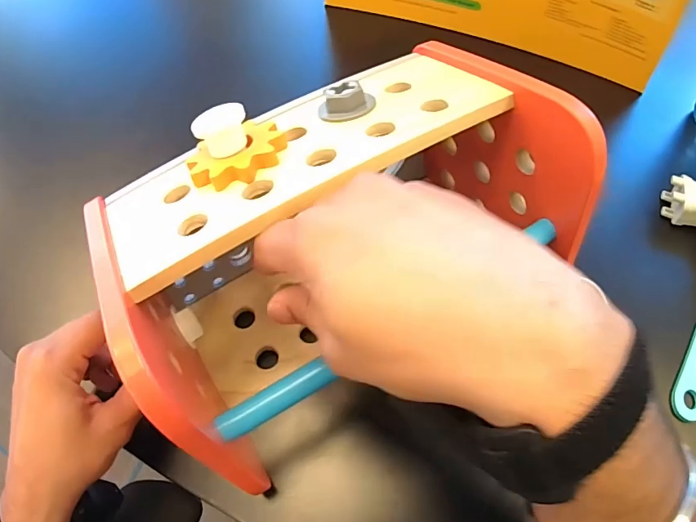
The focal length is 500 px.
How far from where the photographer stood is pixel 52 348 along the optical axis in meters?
0.250

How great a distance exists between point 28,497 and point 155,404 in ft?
0.500

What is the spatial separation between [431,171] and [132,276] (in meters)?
0.252

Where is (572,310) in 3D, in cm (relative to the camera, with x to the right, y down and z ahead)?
(6.6, 1.4, 13.8)

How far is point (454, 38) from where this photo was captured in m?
0.555

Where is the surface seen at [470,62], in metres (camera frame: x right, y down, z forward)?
(0.073, -0.121, 0.283)

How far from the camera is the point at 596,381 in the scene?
13.3cm

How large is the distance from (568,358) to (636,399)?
0.114 ft

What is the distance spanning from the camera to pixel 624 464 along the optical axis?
134 millimetres

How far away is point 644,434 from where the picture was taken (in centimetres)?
13.7

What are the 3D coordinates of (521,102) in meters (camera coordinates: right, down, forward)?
(0.094, -0.088, 0.255)

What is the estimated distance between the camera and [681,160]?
1.525 ft

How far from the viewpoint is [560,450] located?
13.5cm

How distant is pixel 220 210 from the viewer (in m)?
0.233

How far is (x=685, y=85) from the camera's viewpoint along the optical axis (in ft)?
1.517
